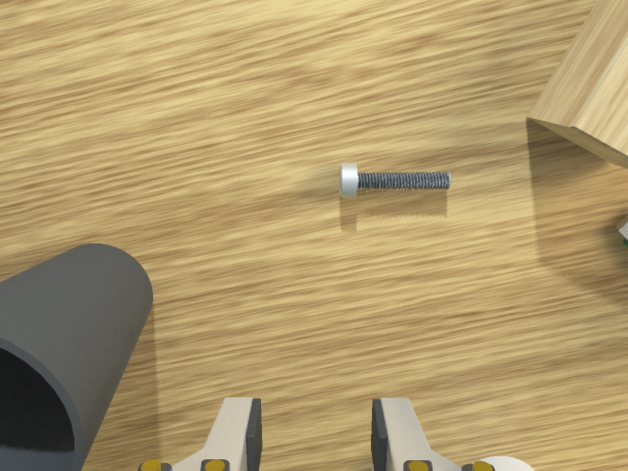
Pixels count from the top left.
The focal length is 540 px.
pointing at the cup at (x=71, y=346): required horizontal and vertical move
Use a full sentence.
For a straight-on approach to the cup at (x=71, y=346), shift the end effector 0.077 metres left and 0.018 metres up.
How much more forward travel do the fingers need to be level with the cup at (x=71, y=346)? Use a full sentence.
Measured along the approach axis, the fingertips are short of the cup at (x=71, y=346) by 0.012 metres.
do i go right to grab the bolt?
Yes.
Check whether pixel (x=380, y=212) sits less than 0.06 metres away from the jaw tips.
No.
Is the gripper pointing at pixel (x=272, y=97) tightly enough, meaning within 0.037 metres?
No.
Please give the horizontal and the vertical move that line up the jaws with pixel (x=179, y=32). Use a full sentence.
Before approaching pixel (x=179, y=32), the arm must first move 0.057 metres left and 0.117 metres up.
